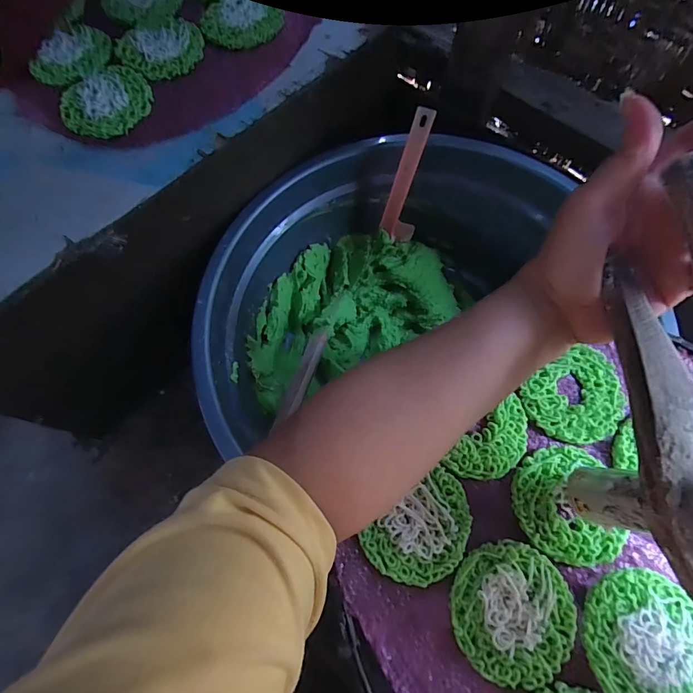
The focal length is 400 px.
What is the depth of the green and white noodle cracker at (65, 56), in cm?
38.3
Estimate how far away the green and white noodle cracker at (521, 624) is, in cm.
26.2
